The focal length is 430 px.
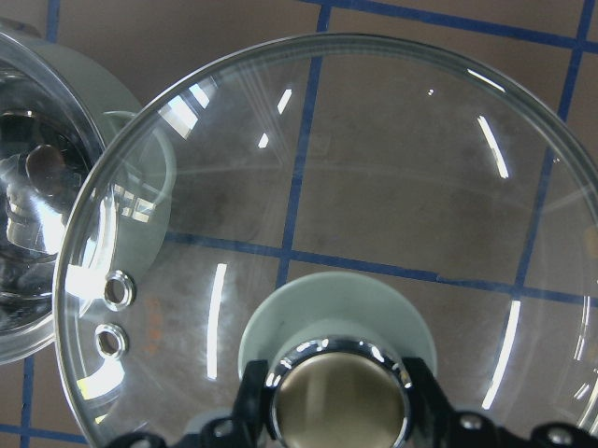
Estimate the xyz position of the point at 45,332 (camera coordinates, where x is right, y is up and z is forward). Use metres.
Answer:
(-0.187, -0.080, 0.310)

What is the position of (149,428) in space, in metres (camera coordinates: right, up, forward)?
(-0.071, -0.096, 0.198)

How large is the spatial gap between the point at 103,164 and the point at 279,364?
0.114 m

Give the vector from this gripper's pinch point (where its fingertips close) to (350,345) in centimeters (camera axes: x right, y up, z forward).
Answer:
(0.3, 2.2, -3.0)

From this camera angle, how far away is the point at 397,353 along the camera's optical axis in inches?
5.83

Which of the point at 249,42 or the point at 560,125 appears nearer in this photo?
the point at 560,125

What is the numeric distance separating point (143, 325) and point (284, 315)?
9.0 centimetres

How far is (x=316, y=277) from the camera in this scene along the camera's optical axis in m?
0.153

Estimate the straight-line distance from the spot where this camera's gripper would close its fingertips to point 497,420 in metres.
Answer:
0.134

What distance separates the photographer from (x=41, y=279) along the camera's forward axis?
0.380 m

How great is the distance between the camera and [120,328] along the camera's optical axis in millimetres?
199

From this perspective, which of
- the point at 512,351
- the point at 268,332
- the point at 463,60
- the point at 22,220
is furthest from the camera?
the point at 22,220

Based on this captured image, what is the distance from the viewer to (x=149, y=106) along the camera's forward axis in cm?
18.2

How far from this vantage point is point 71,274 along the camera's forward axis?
0.189 metres

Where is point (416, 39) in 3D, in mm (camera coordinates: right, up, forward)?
(101, 164, 389)

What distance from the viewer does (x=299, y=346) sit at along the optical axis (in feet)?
0.434

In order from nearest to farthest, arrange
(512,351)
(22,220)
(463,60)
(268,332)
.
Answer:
(268,332) < (463,60) < (512,351) < (22,220)

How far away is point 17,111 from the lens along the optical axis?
1.194 ft

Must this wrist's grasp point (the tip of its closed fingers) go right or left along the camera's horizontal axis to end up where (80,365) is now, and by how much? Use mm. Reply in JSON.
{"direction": "left", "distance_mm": 109}

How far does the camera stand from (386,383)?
125 millimetres

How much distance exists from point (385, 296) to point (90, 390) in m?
0.138

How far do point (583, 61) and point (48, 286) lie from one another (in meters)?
0.522

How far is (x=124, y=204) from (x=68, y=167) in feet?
0.727

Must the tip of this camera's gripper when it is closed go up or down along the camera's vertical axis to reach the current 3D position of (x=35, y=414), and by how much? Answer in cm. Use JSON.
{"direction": "down", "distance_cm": 14.6}

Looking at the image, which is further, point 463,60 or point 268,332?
point 463,60

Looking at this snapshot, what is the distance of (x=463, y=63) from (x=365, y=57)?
40 mm

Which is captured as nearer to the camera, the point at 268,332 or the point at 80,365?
the point at 268,332
